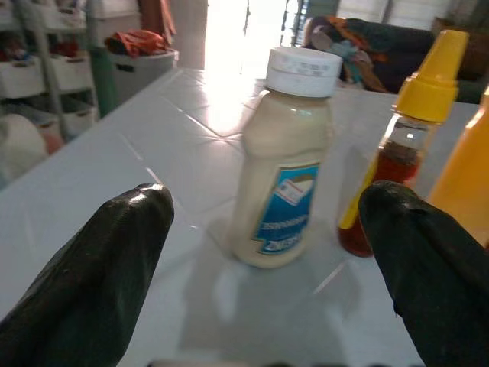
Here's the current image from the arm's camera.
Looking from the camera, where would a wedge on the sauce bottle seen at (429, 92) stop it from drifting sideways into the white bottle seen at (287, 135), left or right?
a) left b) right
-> a
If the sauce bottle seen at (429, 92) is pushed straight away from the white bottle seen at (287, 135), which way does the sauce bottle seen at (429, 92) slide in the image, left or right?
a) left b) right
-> b
